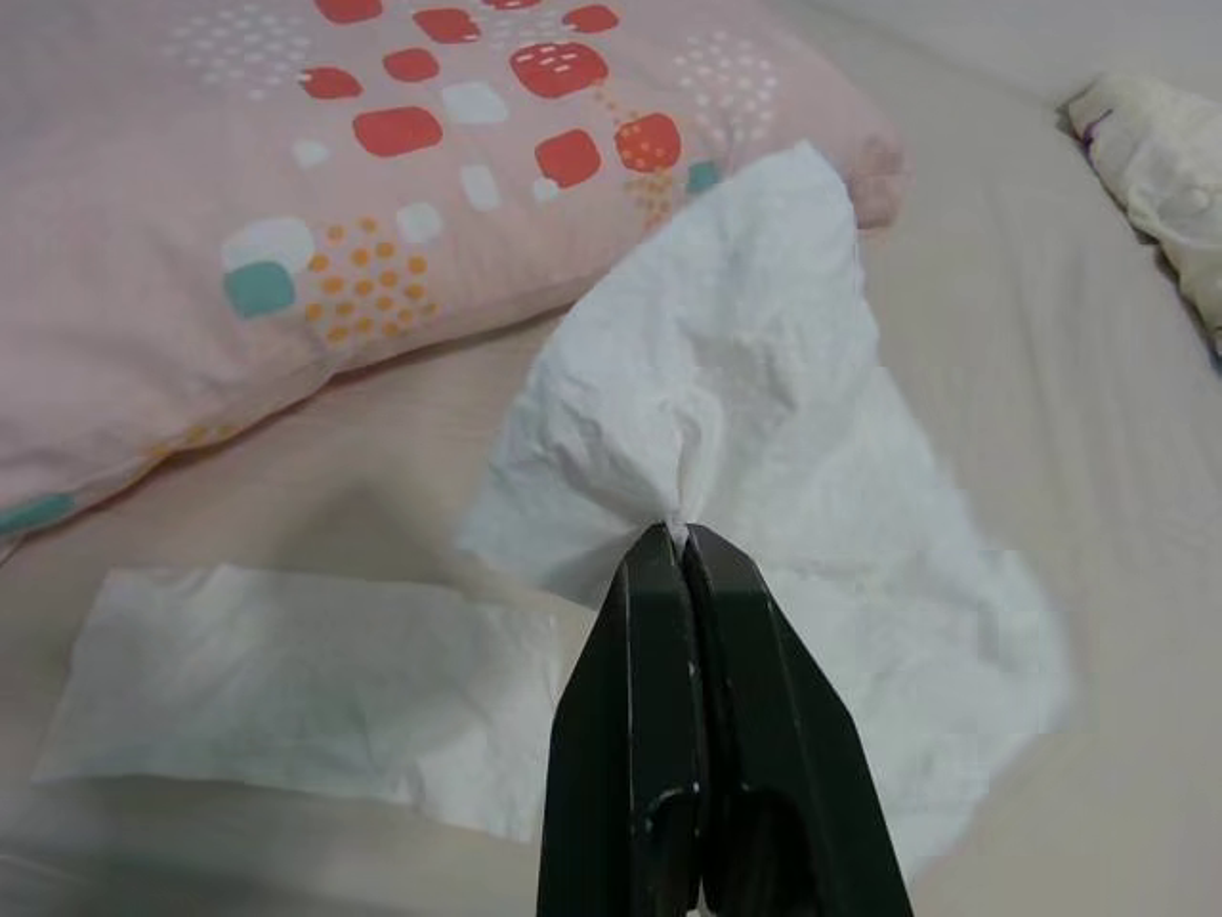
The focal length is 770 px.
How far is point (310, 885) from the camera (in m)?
0.290
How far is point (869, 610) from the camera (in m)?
0.134
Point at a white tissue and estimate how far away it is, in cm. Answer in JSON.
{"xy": [396, 692], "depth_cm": 32.0}
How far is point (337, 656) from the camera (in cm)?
32.3
